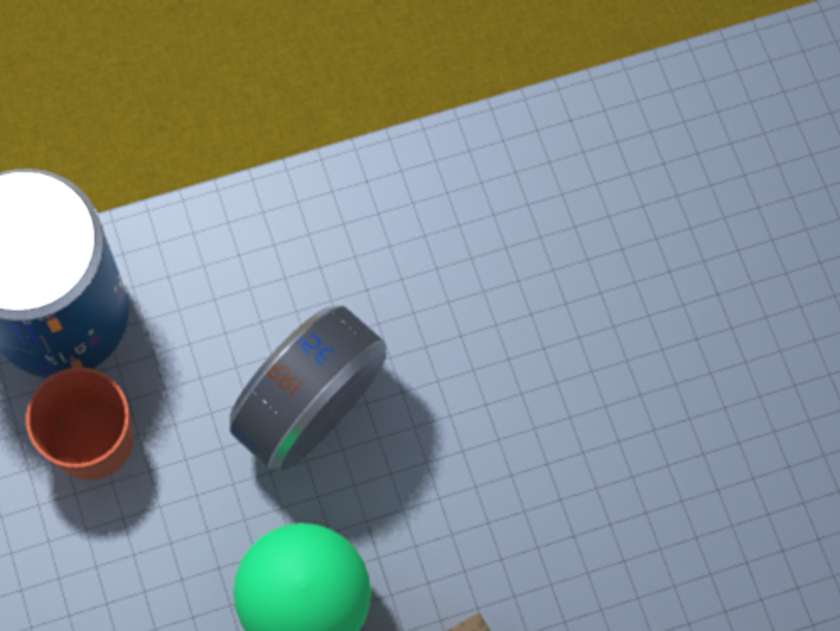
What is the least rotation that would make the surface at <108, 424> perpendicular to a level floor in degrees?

90 deg

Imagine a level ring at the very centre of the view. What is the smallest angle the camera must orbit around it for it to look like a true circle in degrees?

18 deg

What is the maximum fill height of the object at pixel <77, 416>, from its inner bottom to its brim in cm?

4 centimetres

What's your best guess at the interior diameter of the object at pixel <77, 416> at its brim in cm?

5 centimetres

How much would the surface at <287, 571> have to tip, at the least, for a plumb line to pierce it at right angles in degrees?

16 deg

